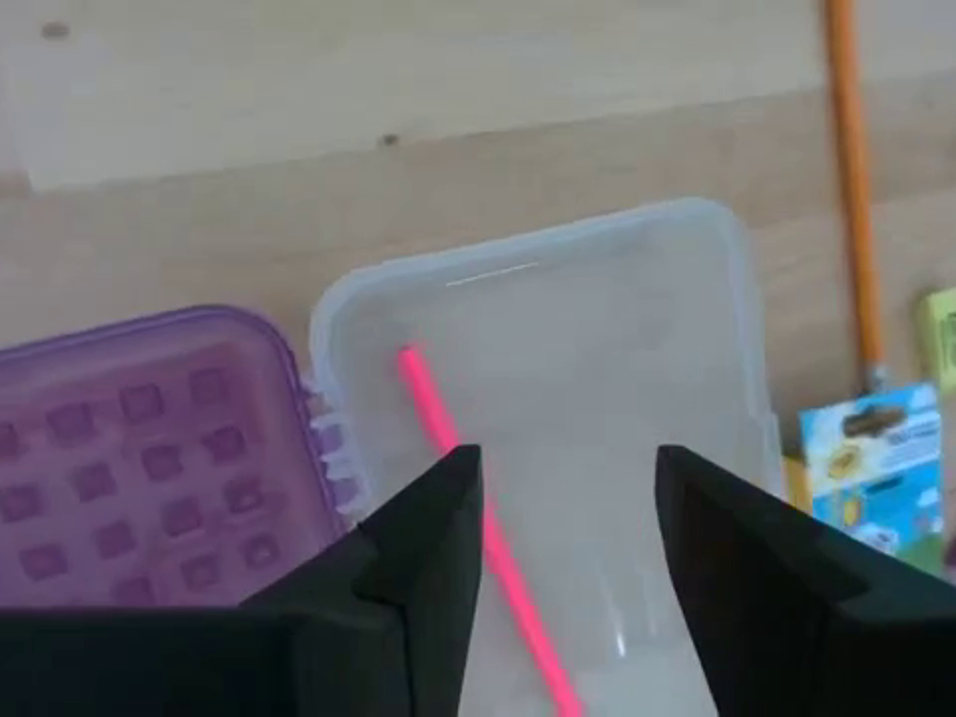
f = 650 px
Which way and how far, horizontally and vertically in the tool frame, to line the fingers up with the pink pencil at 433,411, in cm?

Left by 3.6 centimetres; down by 2.6 centimetres

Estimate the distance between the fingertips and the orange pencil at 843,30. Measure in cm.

~22.8 centimetres

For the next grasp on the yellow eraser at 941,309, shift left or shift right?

Right

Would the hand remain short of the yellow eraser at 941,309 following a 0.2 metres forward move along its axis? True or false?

False

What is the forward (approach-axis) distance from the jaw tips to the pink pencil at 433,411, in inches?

~3.4 inches

